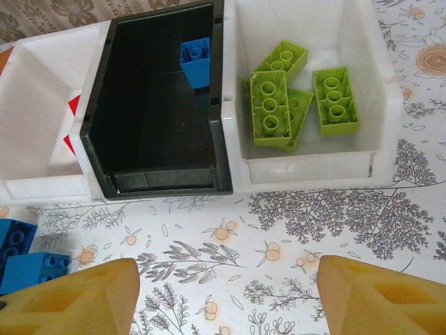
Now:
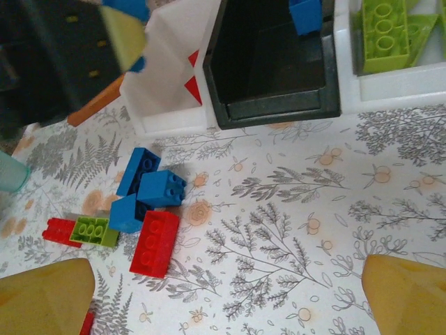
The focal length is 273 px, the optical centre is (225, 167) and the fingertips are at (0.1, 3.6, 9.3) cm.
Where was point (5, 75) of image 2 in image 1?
out of view
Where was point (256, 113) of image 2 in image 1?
[147, 186]
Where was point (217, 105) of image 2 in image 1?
[101, 177]
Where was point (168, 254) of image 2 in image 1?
out of view
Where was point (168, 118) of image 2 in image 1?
[41, 185]
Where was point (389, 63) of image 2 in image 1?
[275, 143]
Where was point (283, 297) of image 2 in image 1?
out of view
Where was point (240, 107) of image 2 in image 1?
[128, 179]
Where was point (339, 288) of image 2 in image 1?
out of view
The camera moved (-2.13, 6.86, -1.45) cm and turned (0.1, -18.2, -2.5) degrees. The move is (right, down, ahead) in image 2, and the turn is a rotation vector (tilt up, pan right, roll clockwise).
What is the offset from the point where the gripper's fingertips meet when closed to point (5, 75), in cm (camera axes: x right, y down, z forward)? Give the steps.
Same point in image 1: out of view, so can't triangulate
Depth by eye ≈ 12.0 cm
Right of the camera = (x - centre x) * depth / focal length = (5 - 225) * 12.0 / 273 = -9.7 cm
Down from the camera = (y - centre y) * depth / focal length = (75 - 167) * 12.0 / 273 = -4.0 cm
From the fingertips = (right, down, depth) - fingertips = (-9.7, -4.0, 12.0) - (0.1, 3.6, 9.3) = (-9.8, -7.6, 2.7) cm
Between the fingers? no
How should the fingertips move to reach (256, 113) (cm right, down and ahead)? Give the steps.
Same point in image 1: (147, 186)
Lens distortion: small
With the camera's turn undone = (147, 186) rotated by (-0.1, 18.2, 2.5) degrees = (235, 184)
Disparity in y = 184 - 113 = 71 px
Pixels from centre = 184 - 167 = 17 px
Depth = (focal length * move down - pixels from centre * move ahead) / disparity = (273 * 6.86 - 17 * (-1.45)) / 71 = (1872.78 - (-24.65)) / 71 = 1897.43 / 71 = 26.7 cm
Right of the camera = (x - centre x) * depth / focal length = (256 - 225) * 26.7 / 273 = 3.0 cm
Down from the camera = (y - centre y) * depth / focal length = (113 - 167) * 26.7 / 273 = -5.3 cm
From the fingertips = (right, down, depth) - fingertips = (3.0, -5.3, 26.7) - (0.1, 3.6, 9.3) = (2.9, -8.9, 17.4) cm
Between the fingers? no
